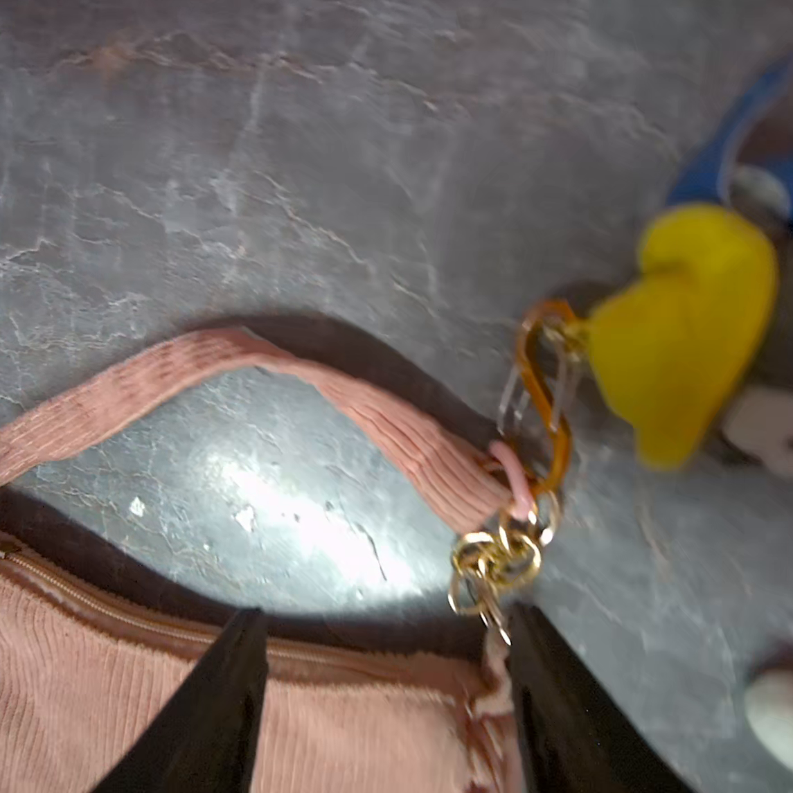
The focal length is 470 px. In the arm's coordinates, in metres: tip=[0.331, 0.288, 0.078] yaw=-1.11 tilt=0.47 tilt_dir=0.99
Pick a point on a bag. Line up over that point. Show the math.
Bag: at (31, 670)
Where the gripper would land: (432, 516)
Error right in the picture ≈ -0.158 m
Error up in the picture ≈ -0.068 m
Picture right, in the arm's axes = (cos(yaw), sin(yaw)) = (cos(-1.11), sin(-1.11)) = (0.445, -0.896)
Picture up, in the arm's axes = (-sin(yaw), cos(yaw)) = (0.896, 0.445)
Move = error right * picture right + error up * picture up = -0.158 * (0.445, -0.896) + (-0.068) * (0.896, 0.445) = (-0.131, 0.111) m
Target = tip + move = (0.331, 0.288) + (-0.131, 0.111) = (0.200, 0.399) m
Distance to move = sqrt((-0.131)^2 + 0.111^2) = 0.172 m
Lined up to begin with (within 0.02 m)? 0.172 >= 0.02, so no
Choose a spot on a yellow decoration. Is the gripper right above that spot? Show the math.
Yellow decoration: at (673, 339)
Where the gripper would land: (432, 516)
Error right in the picture ≈ 0.057 m
Error up in the picture ≈ 0.056 m
Picture right, in the arm's axes = (cos(yaw), sin(yaw)) = (cos(-1.11), sin(-1.11)) = (0.445, -0.896)
Picture up, in the arm's axes = (-sin(yaw), cos(yaw)) = (0.896, 0.445)
Move = error right * picture right + error up * picture up = 0.057 * (0.445, -0.896) + 0.056 * (0.896, 0.445) = (0.076, -0.026) m
Target = tip + move = (0.331, 0.288) + (0.076, -0.026) = (0.407, 0.262) m
Distance to move = sqrt(0.076^2 + (-0.026)^2) = 0.080 m
Lined up (within 0.02 m)? 0.080 >= 0.02, so no
